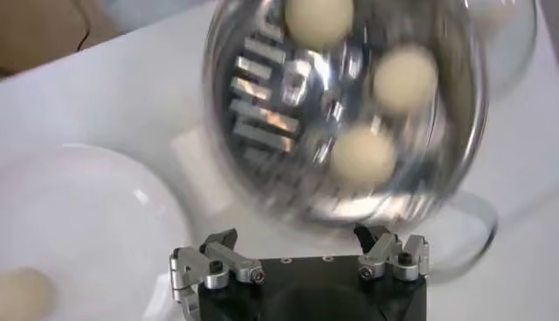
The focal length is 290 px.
[request] Please tell me the depth of the surface at (157,308) as seen from the camera.
A) 452 mm
B) 316 mm
[reply] A
[request] Please tell me the depth of the surface at (318,139) as seen from the camera.
A) 154 mm
B) 339 mm
C) 229 mm
[reply] B
[request] Please tell me the depth of the surface at (155,253) as seen from the camera.
A) 444 mm
B) 207 mm
C) 97 mm
[reply] A
[request] Please tell me the depth of the surface at (133,92) as seen from the camera.
A) 624 mm
B) 425 mm
[reply] B
[request] Please tell me the depth of the surface at (60,112) as seen from the camera.
A) 404 mm
B) 743 mm
[reply] A
